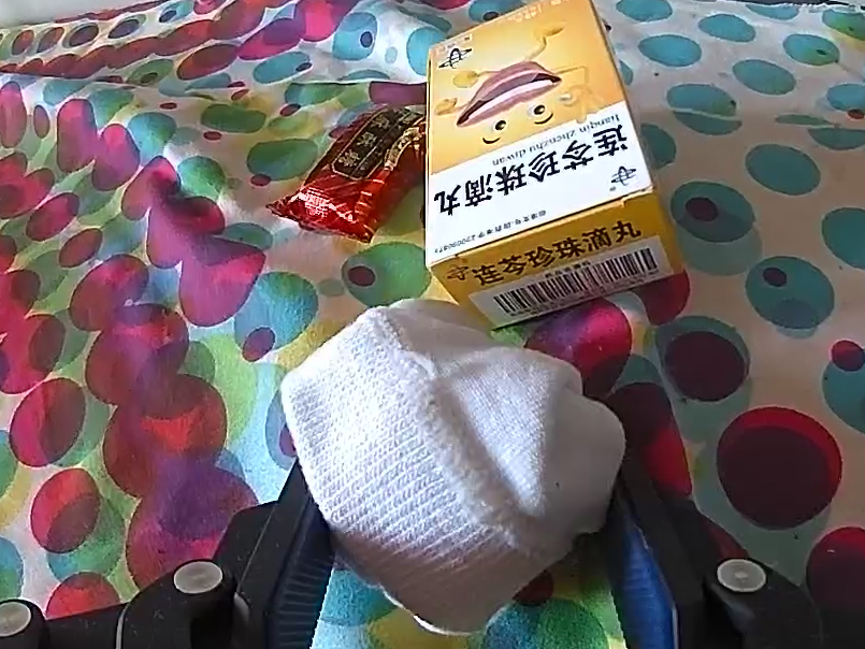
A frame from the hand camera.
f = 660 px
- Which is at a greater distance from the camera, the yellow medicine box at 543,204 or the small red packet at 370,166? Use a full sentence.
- Of the yellow medicine box at 543,204 and the small red packet at 370,166, the one with the larger depth is the small red packet.
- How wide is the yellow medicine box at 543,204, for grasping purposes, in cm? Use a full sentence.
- To grasp the yellow medicine box at 543,204, the gripper must open about 5.0 centimetres.
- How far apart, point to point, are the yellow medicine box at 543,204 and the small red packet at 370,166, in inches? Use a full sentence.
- The estimated distance from the small red packet at 370,166 to the yellow medicine box at 543,204 is 2.6 inches.
